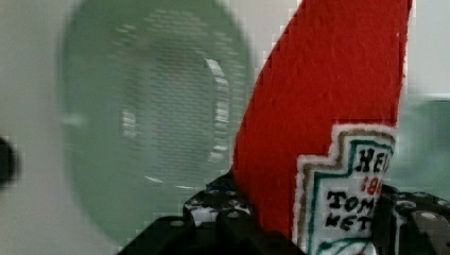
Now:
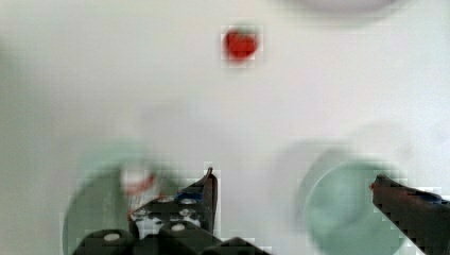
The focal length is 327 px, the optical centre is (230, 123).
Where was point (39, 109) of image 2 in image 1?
out of view
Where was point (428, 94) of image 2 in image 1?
out of view
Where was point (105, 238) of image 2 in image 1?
on the gripper
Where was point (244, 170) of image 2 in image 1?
out of view
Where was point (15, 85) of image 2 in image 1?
out of view
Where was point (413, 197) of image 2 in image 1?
on the gripper
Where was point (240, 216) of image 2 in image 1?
out of view
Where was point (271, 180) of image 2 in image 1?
out of view
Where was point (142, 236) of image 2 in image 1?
on the gripper
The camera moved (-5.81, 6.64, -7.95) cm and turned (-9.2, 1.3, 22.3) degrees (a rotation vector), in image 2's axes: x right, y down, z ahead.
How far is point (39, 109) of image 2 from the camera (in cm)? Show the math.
In image 1: out of view, so can't triangulate
Depth by eye ≈ 41.2 cm
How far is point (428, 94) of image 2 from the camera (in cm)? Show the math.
In image 1: out of view, so can't triangulate
Depth by eye ≈ 43.7 cm
